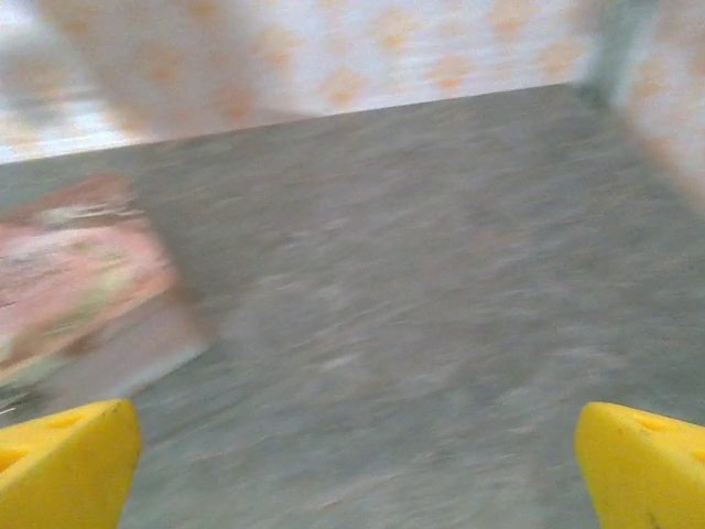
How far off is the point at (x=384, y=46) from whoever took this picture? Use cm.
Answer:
Close to 53.1 centimetres.
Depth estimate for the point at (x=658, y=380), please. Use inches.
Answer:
Close to 11.7 inches.
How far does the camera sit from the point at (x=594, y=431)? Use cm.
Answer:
It's about 9.1 centimetres away.
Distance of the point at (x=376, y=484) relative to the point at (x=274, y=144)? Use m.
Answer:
Roughly 0.398 metres in a straight line.
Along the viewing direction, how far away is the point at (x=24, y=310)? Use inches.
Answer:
10.9 inches, roughly.
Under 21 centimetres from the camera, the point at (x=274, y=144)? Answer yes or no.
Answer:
no
